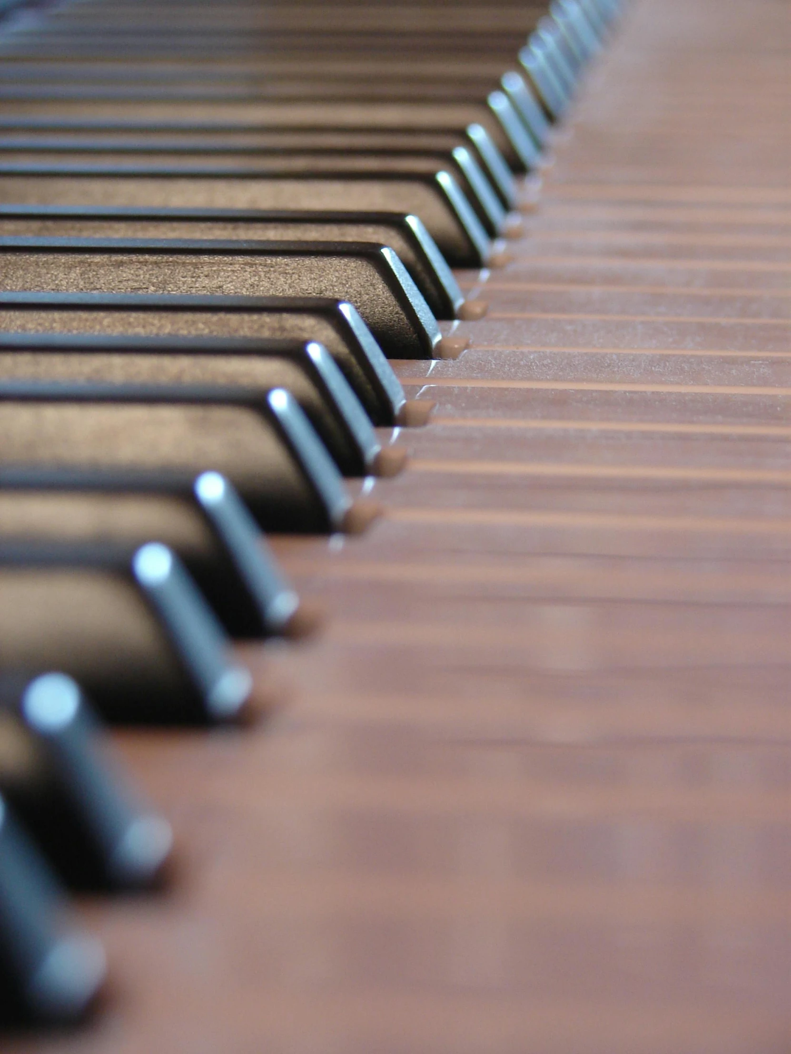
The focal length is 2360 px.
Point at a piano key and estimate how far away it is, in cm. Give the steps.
Position in the image: (543, 80)
Opposite edges: (528, 42), (560, 116)
Apparent size = √((560 - 528)² + (116 - 42)²) = 81 px
Real size ≈ 1.3 cm
Distance from the camera = focal length × real size / apparent size = 2360 × 1.3 / 81 = 37.9 cm
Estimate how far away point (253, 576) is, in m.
0.228
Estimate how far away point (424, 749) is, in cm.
21.4
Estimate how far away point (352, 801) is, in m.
0.210
